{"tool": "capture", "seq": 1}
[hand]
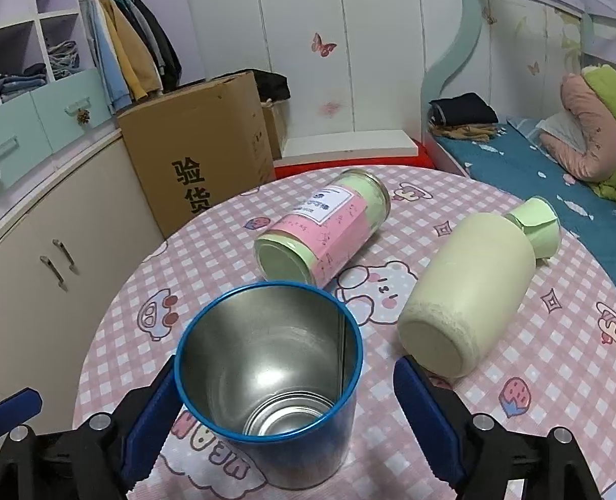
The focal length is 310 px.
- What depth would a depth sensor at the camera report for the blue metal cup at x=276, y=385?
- Somewhere near 14.5 centimeters.
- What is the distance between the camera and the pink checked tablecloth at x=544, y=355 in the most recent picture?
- I'd say 18.4 centimeters.
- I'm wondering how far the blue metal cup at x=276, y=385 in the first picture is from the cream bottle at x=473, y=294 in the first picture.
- It's about 12.3 centimeters.
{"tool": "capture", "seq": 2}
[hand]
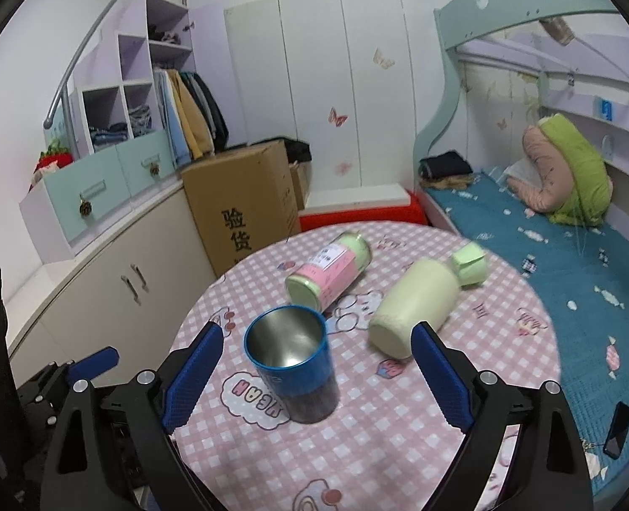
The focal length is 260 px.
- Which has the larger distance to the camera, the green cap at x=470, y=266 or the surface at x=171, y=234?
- I'd go with the surface at x=171, y=234.
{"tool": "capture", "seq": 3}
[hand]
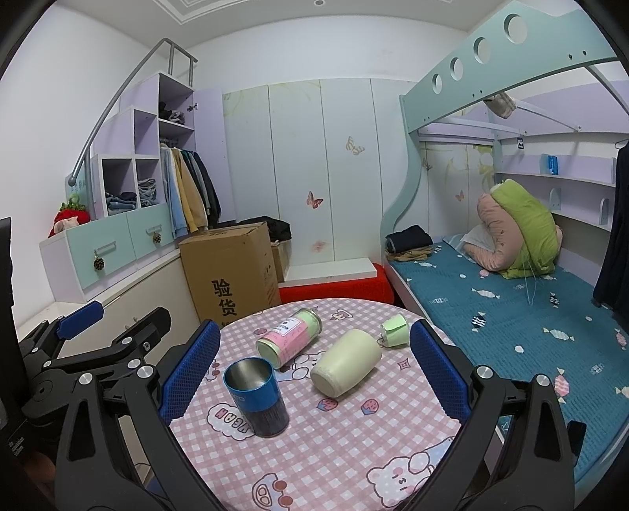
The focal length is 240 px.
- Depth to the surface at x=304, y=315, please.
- It's roughly 48.1 centimeters from the lens.
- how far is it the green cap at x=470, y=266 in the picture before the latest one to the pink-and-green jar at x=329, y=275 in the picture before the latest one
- Best guess: 20.3 centimeters.
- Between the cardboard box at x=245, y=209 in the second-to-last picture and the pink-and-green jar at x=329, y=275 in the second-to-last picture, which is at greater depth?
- That's the cardboard box.
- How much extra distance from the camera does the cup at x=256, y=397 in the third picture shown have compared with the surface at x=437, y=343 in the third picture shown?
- About 15.4 centimeters further away.
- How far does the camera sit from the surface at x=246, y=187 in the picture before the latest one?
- Its depth is about 104.8 centimeters.
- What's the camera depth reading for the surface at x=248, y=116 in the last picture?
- It's about 160.7 centimeters away.
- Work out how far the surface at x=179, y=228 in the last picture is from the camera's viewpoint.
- Approximately 126.2 centimeters.
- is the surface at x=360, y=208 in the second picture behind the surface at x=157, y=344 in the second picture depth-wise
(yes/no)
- Yes.
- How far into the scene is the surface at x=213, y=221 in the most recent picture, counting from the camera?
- Looks like 165.5 centimeters.
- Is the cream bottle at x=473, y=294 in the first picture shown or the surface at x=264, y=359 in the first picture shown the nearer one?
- The surface at x=264, y=359 in the first picture shown, I think.
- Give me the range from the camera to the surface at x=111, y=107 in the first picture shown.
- Somewhere near 95.1 centimeters.
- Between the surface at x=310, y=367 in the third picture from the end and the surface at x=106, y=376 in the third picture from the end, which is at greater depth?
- The surface at x=106, y=376 in the third picture from the end sits farther back.
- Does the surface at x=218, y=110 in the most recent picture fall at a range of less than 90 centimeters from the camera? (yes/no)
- No.
